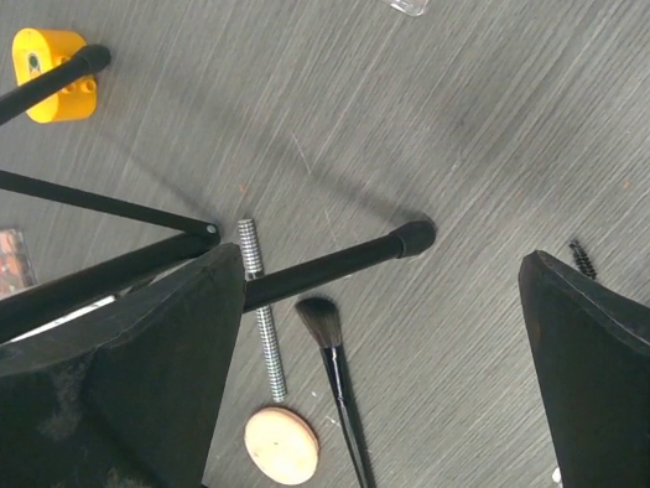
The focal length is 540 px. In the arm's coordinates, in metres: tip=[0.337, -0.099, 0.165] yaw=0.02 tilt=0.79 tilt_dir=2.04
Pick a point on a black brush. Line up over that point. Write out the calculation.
Black brush: at (318, 313)
Where the gripper would land: (501, 184)
Gap right in the image ≈ -0.111 m
Gap up in the image ≈ -0.089 m
Image right, in the arm's axes = (cos(yaw), sin(yaw)) = (cos(0.02), sin(0.02)) = (1.000, 0.020)
Image up, in the arm's axes = (-sin(yaw), cos(yaw)) = (-0.020, 1.000)
Move = gap right × image right + gap up × image up = -0.111 × (1.000, 0.020) + (-0.089) × (-0.020, 1.000) = (-0.109, -0.091) m
Goal = tip + move = (0.337, -0.099) + (-0.109, -0.091) = (0.228, -0.190) m
Length of the move = √((-0.109)² + (-0.091)²) = 0.142 m
Lined up before the move (within 0.02 m)? 0.142 ≥ 0.02, so no
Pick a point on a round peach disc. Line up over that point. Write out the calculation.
Round peach disc: at (282, 447)
Where the gripper would land: (501, 184)
Gap right in the image ≈ -0.146 m
Gap up in the image ≈ -0.195 m
Image right, in the arm's axes = (cos(yaw), sin(yaw)) = (cos(0.02), sin(0.02)) = (1.000, 0.020)
Image up, in the arm's axes = (-sin(yaw), cos(yaw)) = (-0.020, 1.000)
Move = gap right × image right + gap up × image up = -0.146 × (1.000, 0.020) + (-0.195) × (-0.020, 1.000) = (-0.142, -0.198) m
Goal = tip + move = (0.337, -0.099) + (-0.142, -0.198) = (0.195, -0.297) m
Length of the move = √((-0.142)² + (-0.198)²) = 0.244 m
Lined up before the move (within 0.02 m)? 0.244 ≥ 0.02, so no
